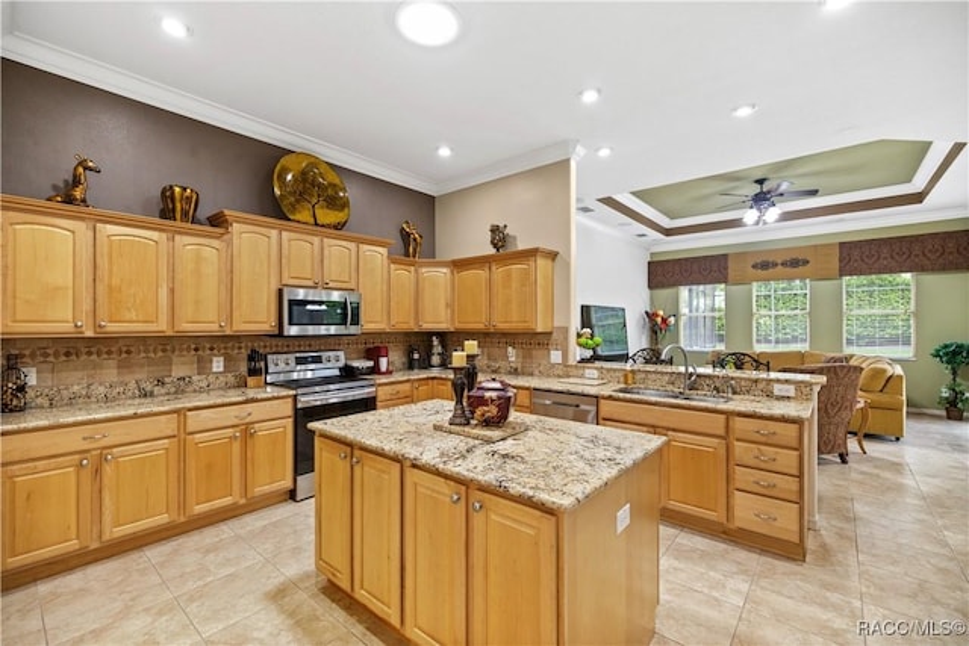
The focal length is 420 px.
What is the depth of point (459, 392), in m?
2.12
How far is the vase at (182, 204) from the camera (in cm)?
306.1
